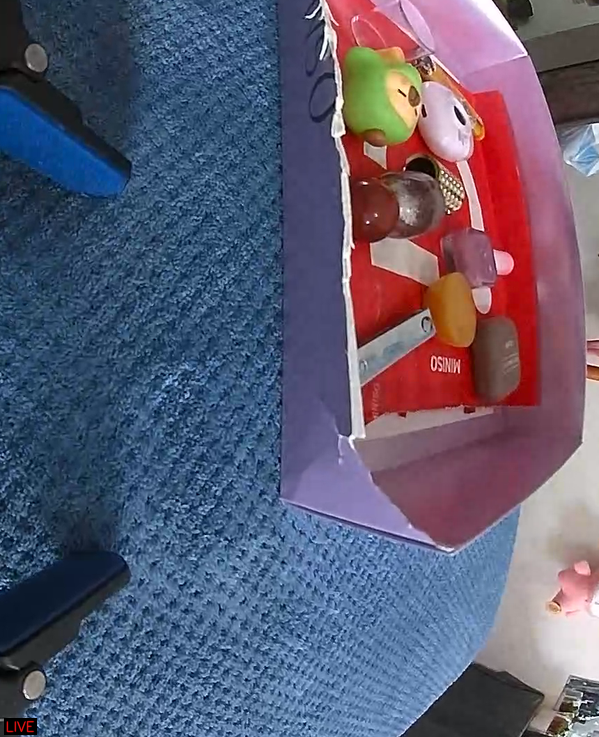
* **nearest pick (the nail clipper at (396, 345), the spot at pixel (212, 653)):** spot at pixel (212, 653)
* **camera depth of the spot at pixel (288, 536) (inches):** 5.8
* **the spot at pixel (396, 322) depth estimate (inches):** 7.0
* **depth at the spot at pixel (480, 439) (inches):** 9.8
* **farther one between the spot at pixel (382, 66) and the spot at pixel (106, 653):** spot at pixel (382, 66)
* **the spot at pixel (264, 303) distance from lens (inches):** 5.5
